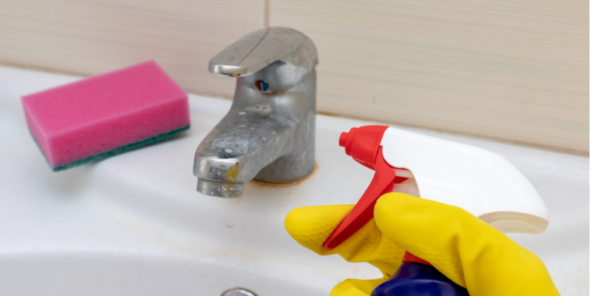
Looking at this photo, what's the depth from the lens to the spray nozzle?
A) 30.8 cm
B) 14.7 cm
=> A
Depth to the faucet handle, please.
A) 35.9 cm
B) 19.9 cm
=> A
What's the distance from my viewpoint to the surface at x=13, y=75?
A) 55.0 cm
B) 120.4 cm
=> A
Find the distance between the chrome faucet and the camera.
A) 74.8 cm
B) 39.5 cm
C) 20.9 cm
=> B
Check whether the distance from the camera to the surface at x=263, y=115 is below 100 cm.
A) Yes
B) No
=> A
